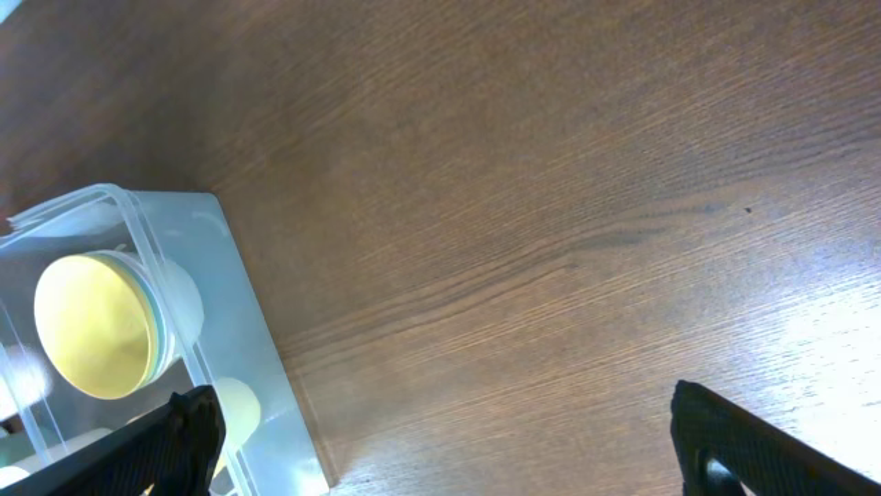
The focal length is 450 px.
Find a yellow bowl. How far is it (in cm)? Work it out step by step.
Pixel: (92, 314)
Opposite edges: (73, 257), (120, 397)
Apparent span = sqrt((120 - 73)^2 + (397 - 257)^2) = 148 px
True span: about 11.7 cm
Distance from the camera = focal length * true span / apparent span = 450 * 11.7 / 148 = 35.6 cm
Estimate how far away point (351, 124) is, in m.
0.341
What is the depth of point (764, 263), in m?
0.278
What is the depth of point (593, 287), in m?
0.310
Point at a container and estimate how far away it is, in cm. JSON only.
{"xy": [160, 232], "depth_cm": 30.9}
